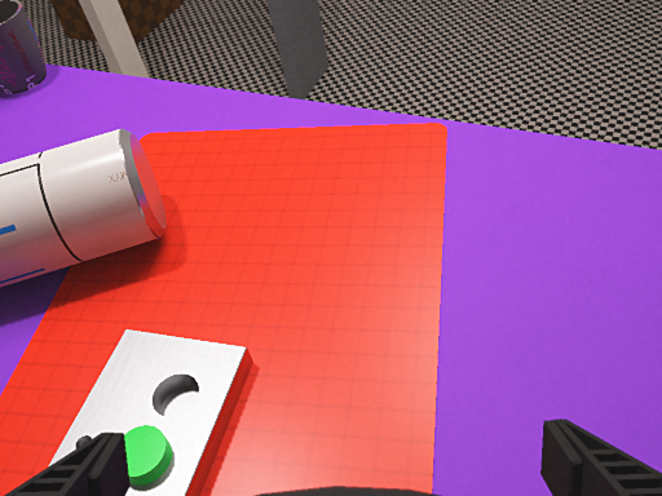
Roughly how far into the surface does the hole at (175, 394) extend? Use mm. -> 11
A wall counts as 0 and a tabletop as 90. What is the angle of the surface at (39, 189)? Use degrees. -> 59
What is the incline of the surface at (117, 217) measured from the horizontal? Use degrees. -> 78
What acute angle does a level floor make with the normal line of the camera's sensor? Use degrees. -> 46
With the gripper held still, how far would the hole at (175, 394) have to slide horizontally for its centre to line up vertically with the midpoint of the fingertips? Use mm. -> 125
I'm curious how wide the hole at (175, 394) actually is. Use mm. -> 22
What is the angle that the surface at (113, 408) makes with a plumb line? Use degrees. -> 90
